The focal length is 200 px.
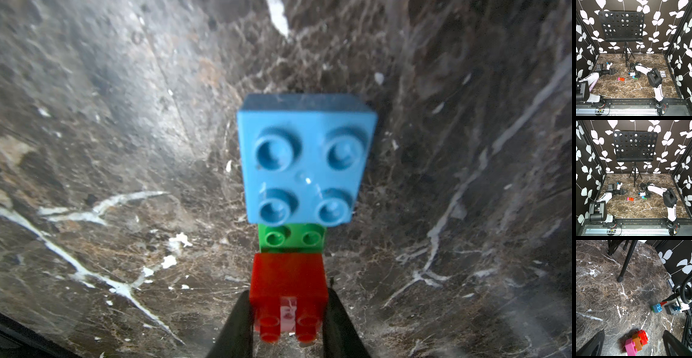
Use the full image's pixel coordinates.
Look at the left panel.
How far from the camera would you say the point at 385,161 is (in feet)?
0.320

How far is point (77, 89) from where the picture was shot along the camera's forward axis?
76 mm

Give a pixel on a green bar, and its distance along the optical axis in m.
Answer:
(292, 237), 0.090 m

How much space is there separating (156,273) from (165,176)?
0.081 m

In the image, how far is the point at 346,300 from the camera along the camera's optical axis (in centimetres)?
16.6

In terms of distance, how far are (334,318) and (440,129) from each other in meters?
0.086

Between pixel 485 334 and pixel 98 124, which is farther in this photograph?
pixel 485 334

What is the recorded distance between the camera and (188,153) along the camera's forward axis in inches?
3.62

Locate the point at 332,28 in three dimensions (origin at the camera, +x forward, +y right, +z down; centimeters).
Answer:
(6.9, 1.6, -4.7)

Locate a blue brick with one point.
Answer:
[306,158]

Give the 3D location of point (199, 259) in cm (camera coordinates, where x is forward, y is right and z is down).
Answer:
(13.2, -5.7, 5.0)

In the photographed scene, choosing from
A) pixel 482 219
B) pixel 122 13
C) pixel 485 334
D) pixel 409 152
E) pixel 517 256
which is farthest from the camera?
pixel 485 334

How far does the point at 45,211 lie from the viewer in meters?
0.106

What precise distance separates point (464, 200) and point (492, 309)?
0.500 feet

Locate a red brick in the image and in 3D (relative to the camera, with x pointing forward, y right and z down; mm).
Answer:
[290,280], at (84, 2, 39)

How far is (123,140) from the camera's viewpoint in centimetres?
8.7

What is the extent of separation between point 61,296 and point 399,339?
30.8 centimetres

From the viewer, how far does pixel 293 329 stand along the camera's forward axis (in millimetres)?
86

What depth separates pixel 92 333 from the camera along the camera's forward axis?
18.4 centimetres
